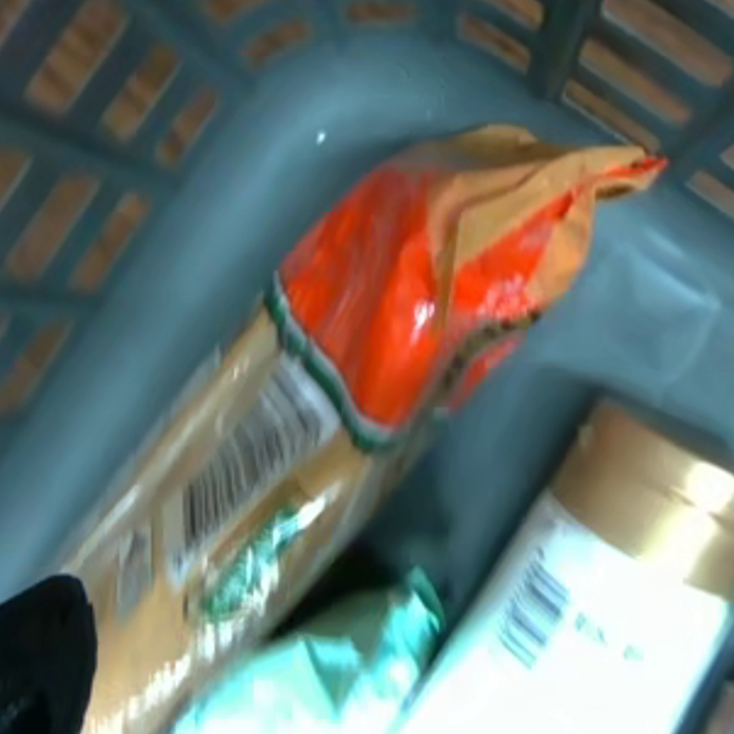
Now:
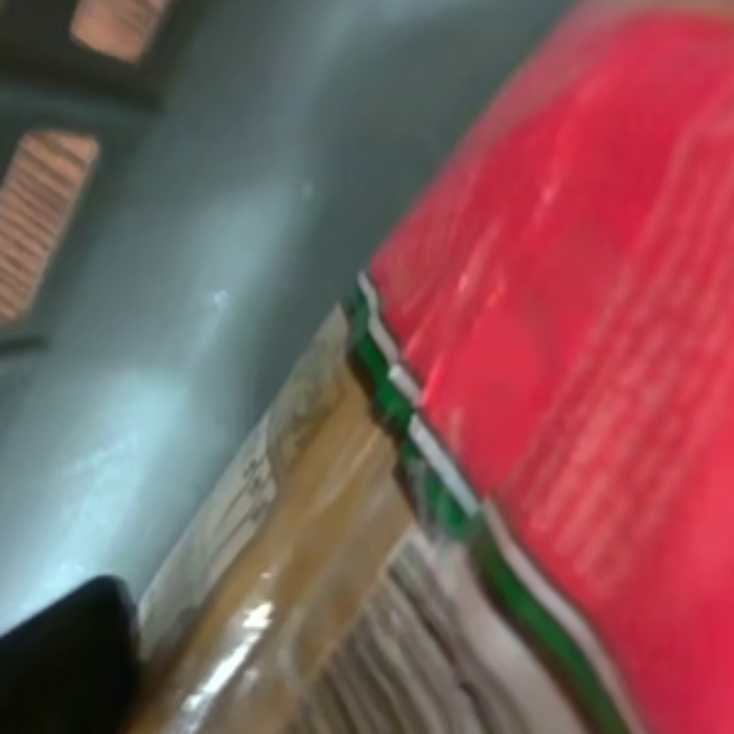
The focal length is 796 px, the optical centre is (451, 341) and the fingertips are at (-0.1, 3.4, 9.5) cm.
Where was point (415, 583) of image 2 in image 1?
[280, 376]
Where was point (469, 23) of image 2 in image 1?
[344, 162]
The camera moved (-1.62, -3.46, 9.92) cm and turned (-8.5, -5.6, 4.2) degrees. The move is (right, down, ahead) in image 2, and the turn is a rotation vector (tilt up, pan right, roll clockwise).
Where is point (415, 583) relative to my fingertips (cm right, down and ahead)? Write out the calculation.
Match in image 1: (280, 376)
Lens distortion: small
Corrected for the turn = (280, 376) rotated by (8.5, 5.6, -4.2) degrees = (358, 267)
Shift in y = 267 - 583 = -316 px
Pixels from centre = 267 - 341 = -74 px
Depth = (focal length · move down - pixels from centre · move ahead) / shift = (796 · (-3.46) - (-74) · 9.92) / (-316) = (-2754.16 - (-734.08)) / (-316) = -2020.08 / (-316) = 6.4 cm
Right of the camera = (x - centre x) · depth / focal length = (415 - 451) · 6.4 / 796 = -0.3 cm
Down from the camera = (y - centre y) · depth / focal length = (583 - 341) · 6.4 / 796 = 1.9 cm
From the fingertips = (right, down, depth) - fingertips = (-0.3, 1.9, 6.4) - (-0.1, 3.4, 9.5) = (-0.2, -1.5, -3.1) cm
Would the fingertips close on that exact spot? no
